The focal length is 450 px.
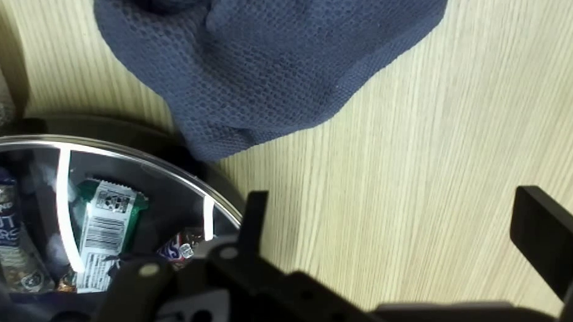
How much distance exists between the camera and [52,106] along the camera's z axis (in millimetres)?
340

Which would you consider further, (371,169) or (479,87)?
(371,169)

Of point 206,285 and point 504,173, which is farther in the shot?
point 504,173

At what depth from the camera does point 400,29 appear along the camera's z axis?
29.5 cm

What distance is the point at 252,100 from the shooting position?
29.4cm

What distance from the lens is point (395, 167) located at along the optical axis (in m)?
0.380

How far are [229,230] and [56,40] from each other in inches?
7.67

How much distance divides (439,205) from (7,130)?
1.120 feet

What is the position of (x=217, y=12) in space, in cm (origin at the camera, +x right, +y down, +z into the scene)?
(-3.7, -8.0, 24.5)

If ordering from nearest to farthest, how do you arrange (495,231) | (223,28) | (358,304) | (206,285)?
(206,285) < (223,28) < (495,231) < (358,304)

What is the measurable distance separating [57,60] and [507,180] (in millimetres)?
373

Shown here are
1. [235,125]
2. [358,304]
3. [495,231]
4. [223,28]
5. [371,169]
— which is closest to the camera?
[223,28]

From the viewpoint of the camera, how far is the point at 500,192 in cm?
40.0

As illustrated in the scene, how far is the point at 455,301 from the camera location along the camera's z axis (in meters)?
0.484

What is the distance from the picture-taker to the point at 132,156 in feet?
0.948

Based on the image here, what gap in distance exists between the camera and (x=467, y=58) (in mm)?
328

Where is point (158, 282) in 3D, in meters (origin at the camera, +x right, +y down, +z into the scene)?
(-0.029, 0.028, 0.105)

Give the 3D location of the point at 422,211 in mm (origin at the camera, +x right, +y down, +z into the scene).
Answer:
(125, 46, 410)

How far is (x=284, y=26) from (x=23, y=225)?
0.928ft

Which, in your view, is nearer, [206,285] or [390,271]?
[206,285]

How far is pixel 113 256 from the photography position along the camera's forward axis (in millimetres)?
383

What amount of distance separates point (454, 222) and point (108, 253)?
308 millimetres

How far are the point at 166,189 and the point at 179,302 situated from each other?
0.910ft
